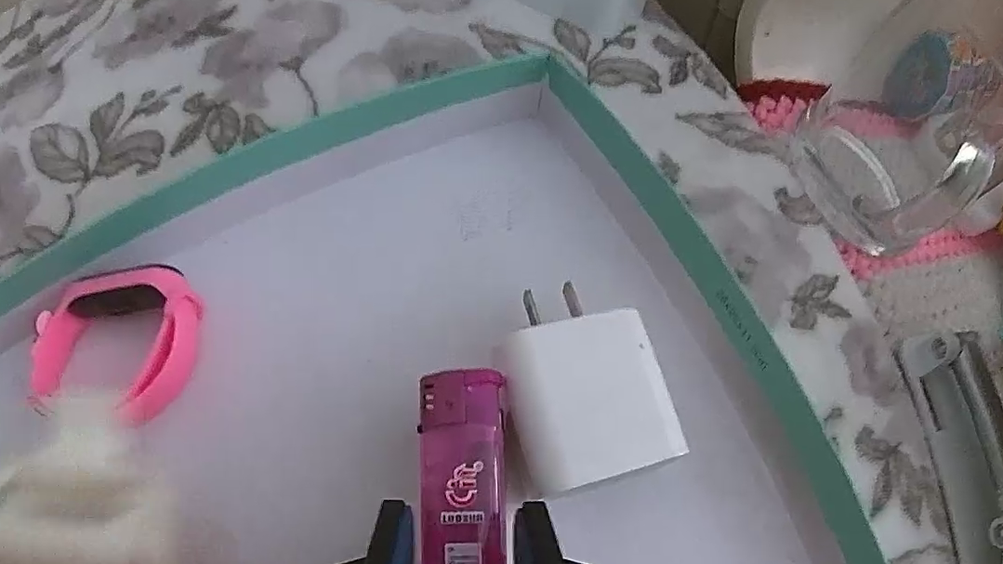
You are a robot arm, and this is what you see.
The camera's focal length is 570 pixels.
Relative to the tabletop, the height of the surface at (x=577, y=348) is 1.2 inches.
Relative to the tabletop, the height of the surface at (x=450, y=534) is 1.2 inches.
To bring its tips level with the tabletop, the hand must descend 1.1 inches.
